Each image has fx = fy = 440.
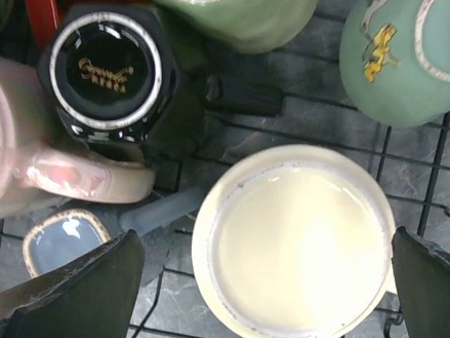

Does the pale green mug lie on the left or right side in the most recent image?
Right.
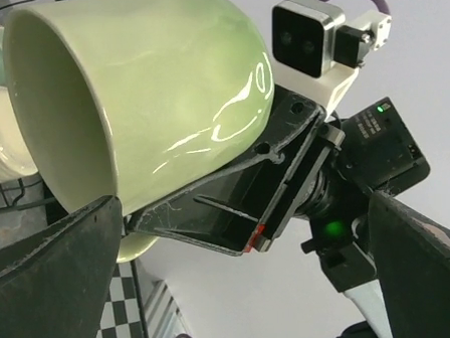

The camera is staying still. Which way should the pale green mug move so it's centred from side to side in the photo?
Right.
